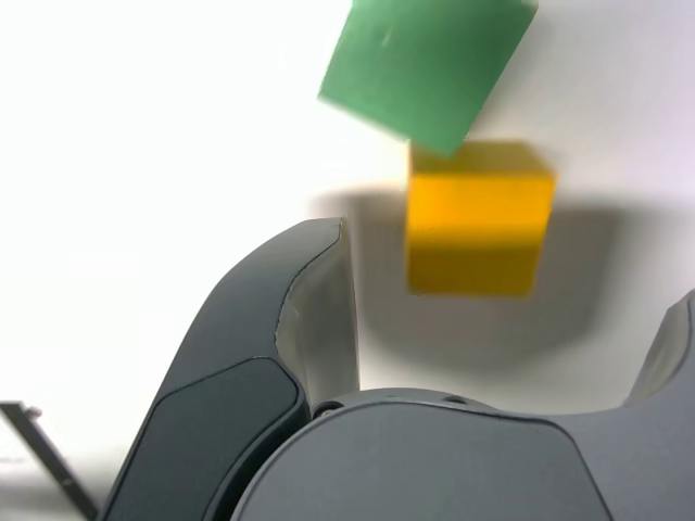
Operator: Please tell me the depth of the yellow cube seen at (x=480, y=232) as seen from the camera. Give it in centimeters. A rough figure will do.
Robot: 12 cm.
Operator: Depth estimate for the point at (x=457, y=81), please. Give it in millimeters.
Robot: 106 mm.
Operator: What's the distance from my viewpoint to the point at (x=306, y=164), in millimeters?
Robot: 162 mm.
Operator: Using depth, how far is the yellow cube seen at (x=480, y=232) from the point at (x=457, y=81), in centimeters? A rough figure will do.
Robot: 4 cm.
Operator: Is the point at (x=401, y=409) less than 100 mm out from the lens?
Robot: Yes.
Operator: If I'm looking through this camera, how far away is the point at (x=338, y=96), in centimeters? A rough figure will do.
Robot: 11 cm.
